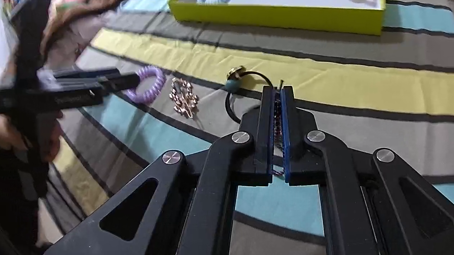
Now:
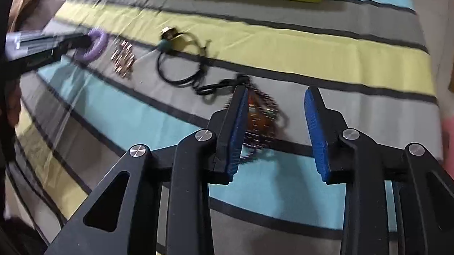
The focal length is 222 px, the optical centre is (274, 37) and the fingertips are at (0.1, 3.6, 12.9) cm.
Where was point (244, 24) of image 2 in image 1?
[312, 61]
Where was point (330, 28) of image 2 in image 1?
[393, 61]
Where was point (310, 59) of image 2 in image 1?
[381, 93]
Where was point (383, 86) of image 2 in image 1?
[444, 113]
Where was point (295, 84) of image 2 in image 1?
[370, 119]
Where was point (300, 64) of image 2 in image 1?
[372, 99]
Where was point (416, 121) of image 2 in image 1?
out of view
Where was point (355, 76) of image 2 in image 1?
[420, 106]
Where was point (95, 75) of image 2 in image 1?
[152, 115]
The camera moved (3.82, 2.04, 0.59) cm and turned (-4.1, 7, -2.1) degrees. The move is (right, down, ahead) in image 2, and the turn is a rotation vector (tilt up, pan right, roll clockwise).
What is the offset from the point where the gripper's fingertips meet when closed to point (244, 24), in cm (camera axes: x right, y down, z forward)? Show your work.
In image 1: (312, 61)
Lens distortion: small
Without the rotation = (312, 61) rotated by (4.1, -7, 2.1) degrees = (284, 46)
Shift in x = 284 - 244 = 40 px
Pixels from centre = 284 - 274 = 10 px
Depth = (focal length × move right - pixels from centre × move ahead) / shift = (222 × 3.82 - 10 × 0.59) / 40 = (848.04 - 5.9) / 40 = 842.14 / 40 = 21.1 cm
Right of the camera = (x - centre x) × depth / focal length = (244 - 274) × 21.1 / 222 = -2.9 cm
Down from the camera = (y - centre y) × depth / focal length = (24 - 37) × 21.1 / 222 = -1.2 cm
Offset = (right, down, depth) - fingertips = (-2.9, -1.2, 21.1) - (0.1, 3.6, 12.9) = (-3.0, -4.8, 8.2) cm
Would the fingertips close on that exact spot? no
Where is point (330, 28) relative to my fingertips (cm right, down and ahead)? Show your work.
In image 1: (393, 61)
Lens distortion: too large to triangulate
Depth by eye ≈ 19.6 cm
Right of the camera = (x - centre x) × depth / focal length = (330 - 274) × 19.6 / 222 = 4.9 cm
Down from the camera = (y - centre y) × depth / focal length = (28 - 37) × 19.6 / 222 = -0.8 cm
Offset = (right, down, depth) - fingertips = (4.9, -0.8, 19.6) - (0.1, 3.6, 12.9) = (4.8, -4.4, 6.7) cm
Would the fingertips close on that exact spot? no
